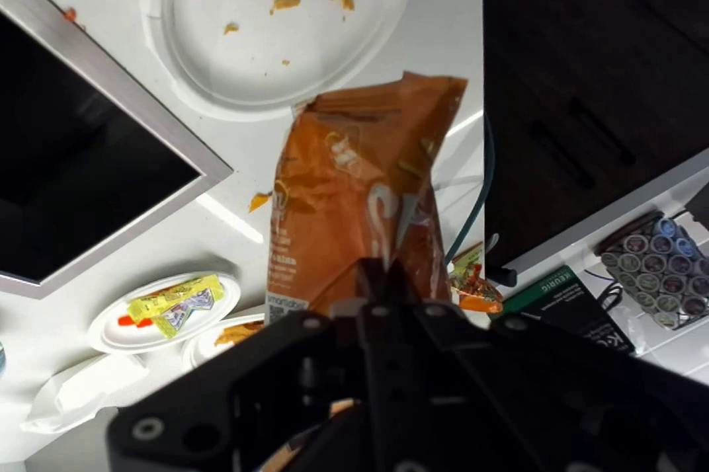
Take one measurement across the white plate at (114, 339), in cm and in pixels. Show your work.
Actual size ≈ 14.8 cm
Edge pixels: (87, 338), (239, 287)
Size in pixels = √((239 - 87)² + (338 - 287)²) = 160 px
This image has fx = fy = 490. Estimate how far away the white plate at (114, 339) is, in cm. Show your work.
Distance from the camera = focal length · actual size / size in pixels = 490 · 14.8 / 160 = 45.3 cm
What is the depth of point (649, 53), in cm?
114.7
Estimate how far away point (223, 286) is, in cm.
47.4
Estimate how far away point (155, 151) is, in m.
0.30
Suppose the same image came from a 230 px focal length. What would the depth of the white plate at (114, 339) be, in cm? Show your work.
Distance from the camera = focal length · actual size / size in pixels = 230 · 14.8 / 160 = 21.3 cm
